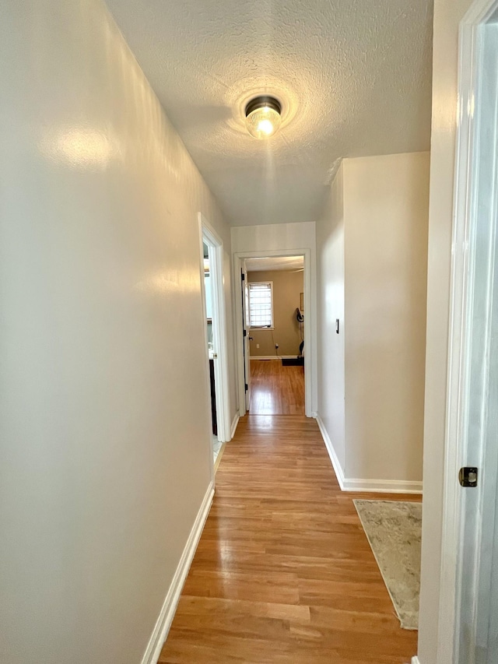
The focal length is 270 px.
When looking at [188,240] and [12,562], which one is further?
[188,240]

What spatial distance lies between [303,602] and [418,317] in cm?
177

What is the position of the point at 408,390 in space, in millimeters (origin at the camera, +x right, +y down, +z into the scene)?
(1150, 422, 1954)

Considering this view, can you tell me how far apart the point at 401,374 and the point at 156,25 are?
2.23 metres

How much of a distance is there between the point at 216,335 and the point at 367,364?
4.55ft

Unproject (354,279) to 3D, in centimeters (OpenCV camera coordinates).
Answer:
(75, -37, 191)

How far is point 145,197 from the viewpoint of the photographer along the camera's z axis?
113 cm

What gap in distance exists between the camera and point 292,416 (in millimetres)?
3512

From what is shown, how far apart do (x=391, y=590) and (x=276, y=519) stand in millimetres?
683

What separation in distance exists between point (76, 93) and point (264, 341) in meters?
6.67

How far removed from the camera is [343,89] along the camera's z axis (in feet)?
4.15

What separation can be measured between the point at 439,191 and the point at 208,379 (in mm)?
1690

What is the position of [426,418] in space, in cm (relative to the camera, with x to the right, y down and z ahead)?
(63, 31, 96)

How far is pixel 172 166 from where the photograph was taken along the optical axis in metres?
1.43

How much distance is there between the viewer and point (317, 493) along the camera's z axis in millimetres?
2006

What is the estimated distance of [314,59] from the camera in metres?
1.11

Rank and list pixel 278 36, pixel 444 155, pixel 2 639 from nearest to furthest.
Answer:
pixel 2 639
pixel 444 155
pixel 278 36

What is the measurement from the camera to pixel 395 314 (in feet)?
6.29

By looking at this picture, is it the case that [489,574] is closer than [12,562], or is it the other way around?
[12,562]

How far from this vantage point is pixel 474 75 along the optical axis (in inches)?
26.2

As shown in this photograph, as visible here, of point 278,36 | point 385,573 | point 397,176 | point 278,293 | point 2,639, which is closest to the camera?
point 2,639

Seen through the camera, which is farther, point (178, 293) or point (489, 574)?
point (178, 293)

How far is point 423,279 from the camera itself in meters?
1.86
